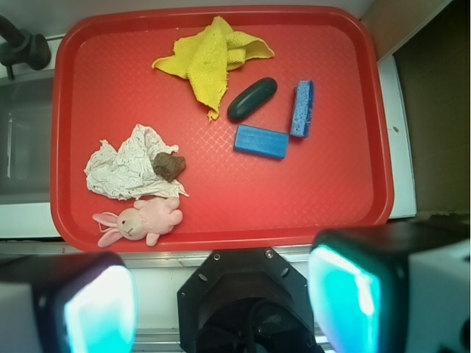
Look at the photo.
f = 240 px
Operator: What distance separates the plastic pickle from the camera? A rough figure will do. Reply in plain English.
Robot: The z-distance from the camera to the plastic pickle is 28 centimeters.
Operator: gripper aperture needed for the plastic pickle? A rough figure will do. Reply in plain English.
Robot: The true width of the plastic pickle is 3 centimeters.
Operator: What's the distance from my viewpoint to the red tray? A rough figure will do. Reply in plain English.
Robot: The z-distance from the camera to the red tray is 29 centimeters.
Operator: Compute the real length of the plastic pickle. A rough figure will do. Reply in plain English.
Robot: The estimated length of the plastic pickle is 7 centimeters.
